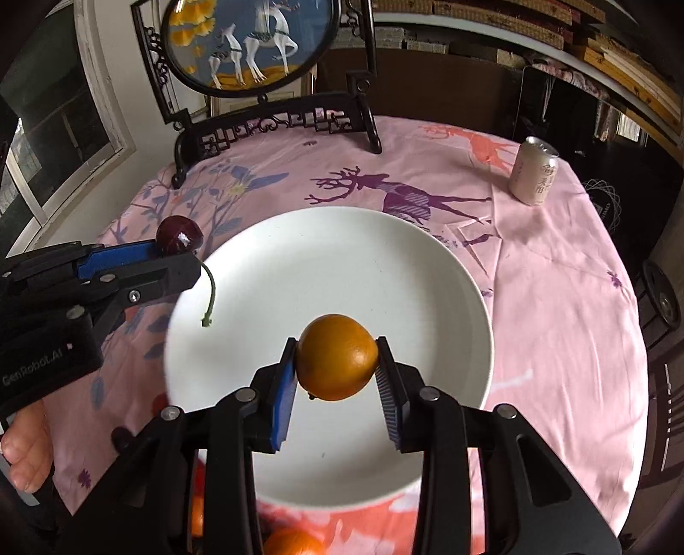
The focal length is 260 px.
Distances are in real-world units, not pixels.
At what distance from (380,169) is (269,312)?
0.864ft

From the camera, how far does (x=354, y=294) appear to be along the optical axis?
22.6 cm

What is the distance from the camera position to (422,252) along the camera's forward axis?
224 mm

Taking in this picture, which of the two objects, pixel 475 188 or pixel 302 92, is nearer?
pixel 475 188

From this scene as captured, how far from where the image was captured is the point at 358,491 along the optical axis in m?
0.118

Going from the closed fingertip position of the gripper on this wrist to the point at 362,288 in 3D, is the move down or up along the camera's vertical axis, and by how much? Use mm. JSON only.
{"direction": "up", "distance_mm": 28}

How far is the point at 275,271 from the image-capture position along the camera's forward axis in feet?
0.806

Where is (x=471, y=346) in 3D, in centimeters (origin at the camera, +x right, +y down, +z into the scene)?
(9.6, 4.9, 16.9)

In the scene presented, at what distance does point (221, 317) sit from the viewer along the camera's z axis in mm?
219

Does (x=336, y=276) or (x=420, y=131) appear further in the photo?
(x=420, y=131)

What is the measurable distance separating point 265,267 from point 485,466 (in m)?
0.233

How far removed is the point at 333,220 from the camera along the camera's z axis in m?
0.254

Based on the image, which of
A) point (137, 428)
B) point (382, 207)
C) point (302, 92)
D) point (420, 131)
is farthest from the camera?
point (302, 92)

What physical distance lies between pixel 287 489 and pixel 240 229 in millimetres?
274

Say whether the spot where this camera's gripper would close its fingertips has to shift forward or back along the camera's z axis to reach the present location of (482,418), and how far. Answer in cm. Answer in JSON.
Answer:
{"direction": "back", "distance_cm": 6.2}

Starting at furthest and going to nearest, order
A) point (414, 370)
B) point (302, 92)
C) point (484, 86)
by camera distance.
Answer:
point (302, 92)
point (484, 86)
point (414, 370)

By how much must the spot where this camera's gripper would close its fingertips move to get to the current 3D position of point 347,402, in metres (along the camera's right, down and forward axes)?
(0.005, 0.052, 0.044)

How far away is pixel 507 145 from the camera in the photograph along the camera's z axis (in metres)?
0.415

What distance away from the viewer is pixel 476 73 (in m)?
0.645

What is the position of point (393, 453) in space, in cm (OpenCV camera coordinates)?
(3.6, 11.5, 14.3)

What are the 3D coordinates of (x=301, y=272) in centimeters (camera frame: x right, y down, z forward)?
(-3.5, -0.6, 24.4)

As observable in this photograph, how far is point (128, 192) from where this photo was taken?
918 millimetres

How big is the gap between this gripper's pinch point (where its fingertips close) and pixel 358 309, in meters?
0.091

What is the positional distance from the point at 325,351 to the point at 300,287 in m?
0.142

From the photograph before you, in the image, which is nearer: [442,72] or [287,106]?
[287,106]

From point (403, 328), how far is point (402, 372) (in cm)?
11.7

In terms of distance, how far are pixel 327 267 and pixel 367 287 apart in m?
0.042
